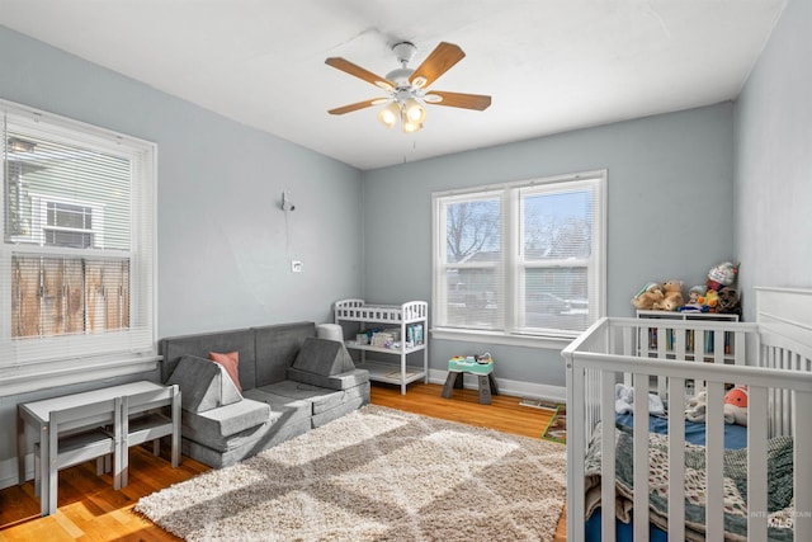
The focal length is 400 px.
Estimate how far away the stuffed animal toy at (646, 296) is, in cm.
321.5
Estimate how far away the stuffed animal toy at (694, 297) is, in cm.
302.7
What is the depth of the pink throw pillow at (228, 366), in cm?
311.9
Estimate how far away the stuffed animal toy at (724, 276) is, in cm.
295.5
